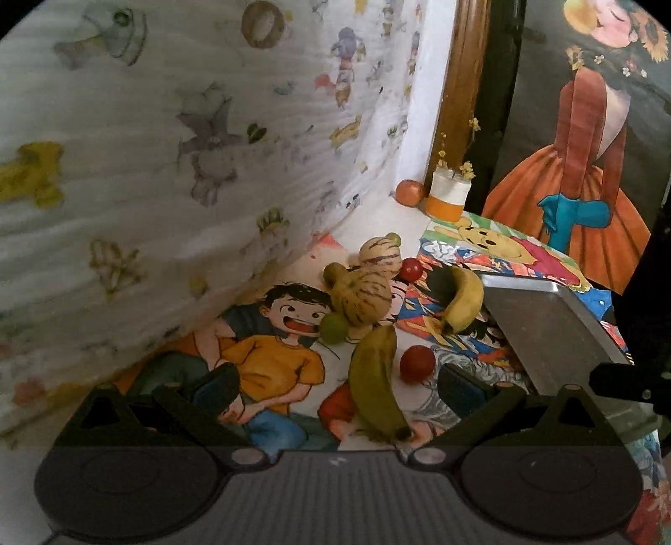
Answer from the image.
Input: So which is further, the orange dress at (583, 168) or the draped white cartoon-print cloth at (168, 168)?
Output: The orange dress
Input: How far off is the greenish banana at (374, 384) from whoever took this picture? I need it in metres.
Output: 0.197 m
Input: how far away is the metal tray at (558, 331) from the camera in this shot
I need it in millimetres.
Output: 326 mm
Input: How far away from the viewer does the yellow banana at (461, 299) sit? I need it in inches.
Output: 11.6 in
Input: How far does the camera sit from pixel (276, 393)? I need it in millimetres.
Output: 203 mm
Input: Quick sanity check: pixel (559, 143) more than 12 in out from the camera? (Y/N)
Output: Y
